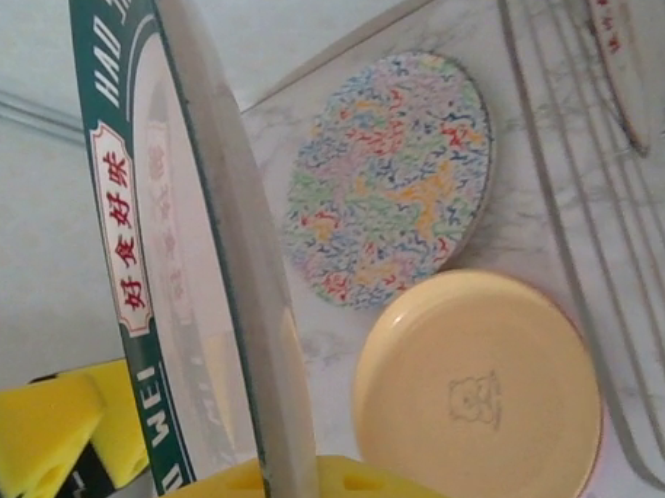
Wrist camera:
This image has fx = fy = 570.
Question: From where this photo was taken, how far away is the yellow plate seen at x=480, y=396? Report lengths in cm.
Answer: That's 44.5 cm.

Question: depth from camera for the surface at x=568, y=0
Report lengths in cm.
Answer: I'd say 47.4 cm.

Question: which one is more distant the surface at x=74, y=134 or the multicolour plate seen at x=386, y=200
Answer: The surface at x=74, y=134 sits farther back.

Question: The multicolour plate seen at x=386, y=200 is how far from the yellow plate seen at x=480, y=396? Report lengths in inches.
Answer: About 8.0 in, straight-line.

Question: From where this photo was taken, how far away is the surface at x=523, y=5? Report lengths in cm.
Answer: I'd estimate 50.5 cm.

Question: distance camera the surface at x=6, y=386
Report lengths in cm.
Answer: Roughly 73.7 cm.

